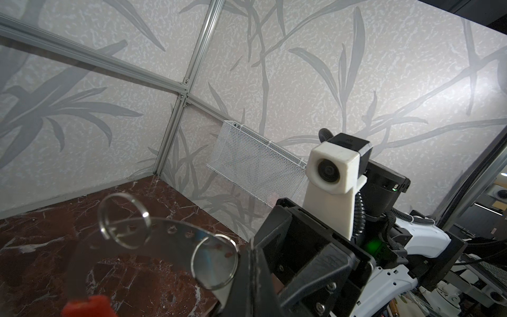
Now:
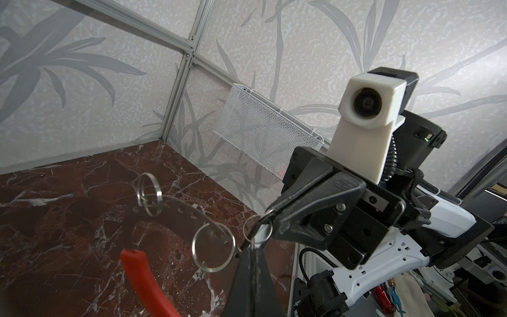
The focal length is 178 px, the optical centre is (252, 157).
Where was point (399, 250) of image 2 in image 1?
[389, 274]
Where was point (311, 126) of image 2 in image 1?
[299, 155]
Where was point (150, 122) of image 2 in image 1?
[144, 158]
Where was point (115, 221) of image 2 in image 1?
[106, 263]
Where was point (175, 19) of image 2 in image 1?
[171, 67]
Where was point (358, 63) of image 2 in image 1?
[336, 99]
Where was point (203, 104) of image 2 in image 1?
[196, 139]
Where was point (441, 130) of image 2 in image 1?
moved
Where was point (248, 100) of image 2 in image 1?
[238, 135]
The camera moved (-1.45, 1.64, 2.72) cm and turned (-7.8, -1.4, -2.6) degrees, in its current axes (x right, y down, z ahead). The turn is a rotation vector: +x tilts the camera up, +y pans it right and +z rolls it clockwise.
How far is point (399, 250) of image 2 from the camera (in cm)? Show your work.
Match in image 1: (389, 274)
Lens distortion: small, but non-square pixels can throw off triangulation
Depth ≈ 38.8 cm
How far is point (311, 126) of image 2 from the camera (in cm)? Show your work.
Match in image 1: (299, 155)
Lens distortion: small
Without the rotation = (299, 155) rotated by (7.8, 1.4, 2.6) degrees = (305, 133)
Disparity in y = 133 - 126 = 7 px, too small to triangulate
Depth ≈ 65.4 cm
